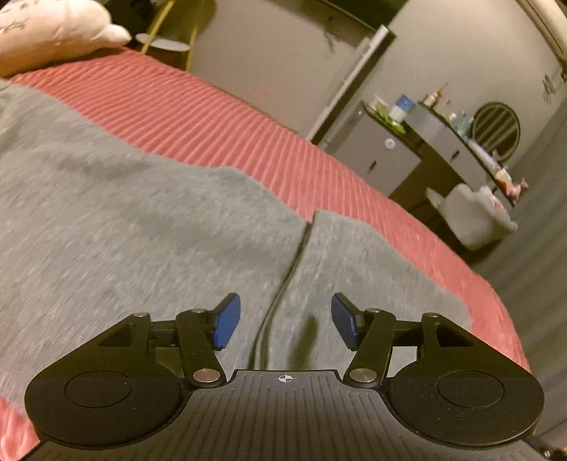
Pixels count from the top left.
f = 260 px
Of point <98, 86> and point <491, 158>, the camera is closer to point <98, 86>.
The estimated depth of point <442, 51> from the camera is 112.9 cm.
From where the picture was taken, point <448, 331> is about 7.9 cm away.
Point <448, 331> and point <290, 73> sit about 177.8 cm from each other.
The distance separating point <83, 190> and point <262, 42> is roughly 172.7 cm.
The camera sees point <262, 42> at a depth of 137.5 cm.
